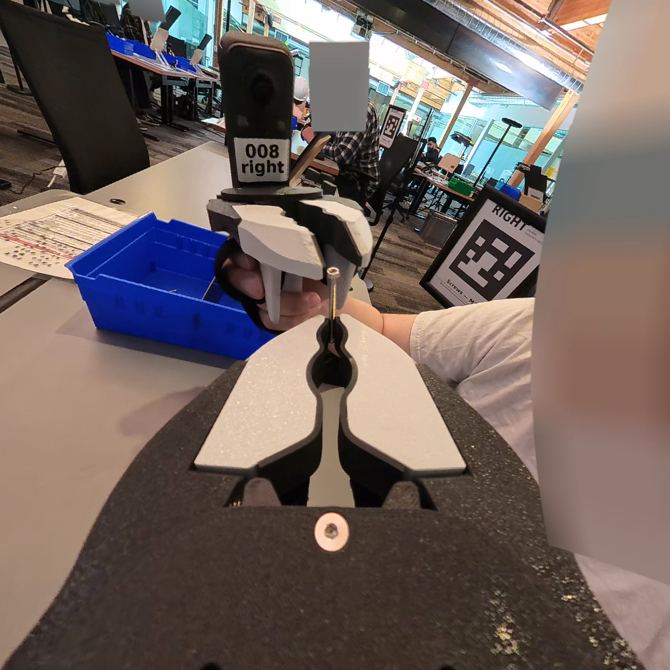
Depth reading at the surface at (265, 3)? (Unit: feet) Just the number.
=> 15.7
Which is nearest the camera out of the surface at (197, 58) and the surface at (36, 245)?
=> surface at (36, 245)
Depth of the surface at (103, 159) from the viewer? (Unit: feet) Just the number.
=> 3.2
dist the surface at (210, 483) to the surface at (197, 58)? (Unit: feet) Just the number.
=> 19.9
Estimate the distance between the camera and the surface at (417, 201). (Unit: feet) Just the number.
=> 15.9
Work out how far the surface at (210, 483) is from the camera's viewpoint. (Unit: feet) Just the number.
=> 0.2
Depth reading at the surface at (340, 156)? (Unit: feet) Just the number.
=> 6.0
